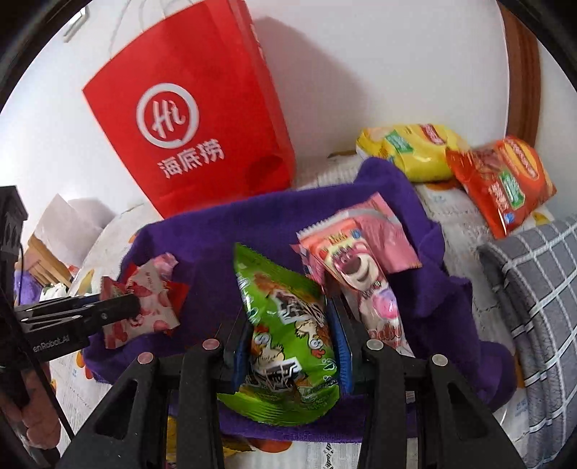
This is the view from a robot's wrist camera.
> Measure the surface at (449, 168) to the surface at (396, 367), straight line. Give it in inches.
9.7 inches.
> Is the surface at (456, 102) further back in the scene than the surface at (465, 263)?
Yes.
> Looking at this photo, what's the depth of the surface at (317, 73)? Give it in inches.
9.9 inches.
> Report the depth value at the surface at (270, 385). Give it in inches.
3.1 inches.
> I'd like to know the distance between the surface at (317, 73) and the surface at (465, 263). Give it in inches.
12.1 inches.
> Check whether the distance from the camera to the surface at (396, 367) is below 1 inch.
No.
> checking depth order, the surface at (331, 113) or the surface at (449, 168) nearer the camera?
The surface at (449, 168).
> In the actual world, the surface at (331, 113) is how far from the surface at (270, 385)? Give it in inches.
13.8 inches.
